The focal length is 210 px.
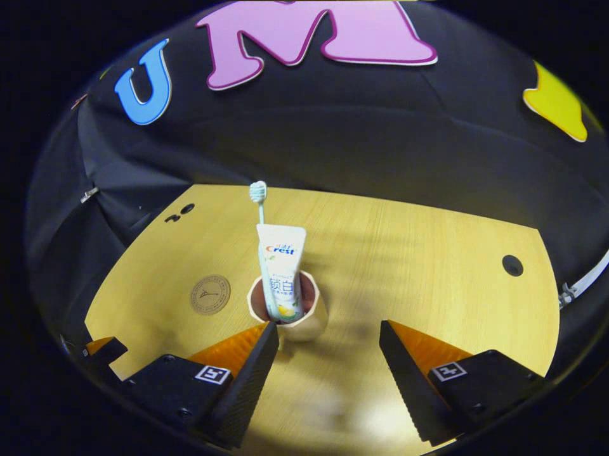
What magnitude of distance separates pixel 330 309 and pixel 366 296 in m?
0.058

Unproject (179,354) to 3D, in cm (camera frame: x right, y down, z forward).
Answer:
(-23.0, 24.5, 23.9)

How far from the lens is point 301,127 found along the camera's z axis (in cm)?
32.9

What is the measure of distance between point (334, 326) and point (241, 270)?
0.207 metres

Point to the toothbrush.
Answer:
(259, 196)

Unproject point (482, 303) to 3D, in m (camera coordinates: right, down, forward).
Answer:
(0.274, 0.135, 0.206)

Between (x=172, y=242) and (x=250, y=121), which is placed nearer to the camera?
(x=250, y=121)

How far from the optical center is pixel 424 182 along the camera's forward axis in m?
0.337

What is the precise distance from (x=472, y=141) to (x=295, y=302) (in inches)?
14.44

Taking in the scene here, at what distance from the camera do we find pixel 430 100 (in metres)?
0.192

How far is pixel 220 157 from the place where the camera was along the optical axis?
49.5 centimetres

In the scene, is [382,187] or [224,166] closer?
[382,187]

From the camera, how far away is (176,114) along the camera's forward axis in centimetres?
35.4

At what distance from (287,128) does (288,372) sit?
1.474ft

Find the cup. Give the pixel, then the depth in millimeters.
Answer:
(309, 324), 195 millimeters

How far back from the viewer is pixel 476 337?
0.170m

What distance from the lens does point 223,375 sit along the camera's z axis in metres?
0.063

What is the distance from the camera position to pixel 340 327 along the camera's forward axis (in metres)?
0.249

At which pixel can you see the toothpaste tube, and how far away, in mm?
[281,272], 198 mm

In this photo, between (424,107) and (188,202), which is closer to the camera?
(424,107)

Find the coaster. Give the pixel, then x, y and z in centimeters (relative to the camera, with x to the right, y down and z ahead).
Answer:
[210, 294], at (-17.6, 13.7, 33.1)
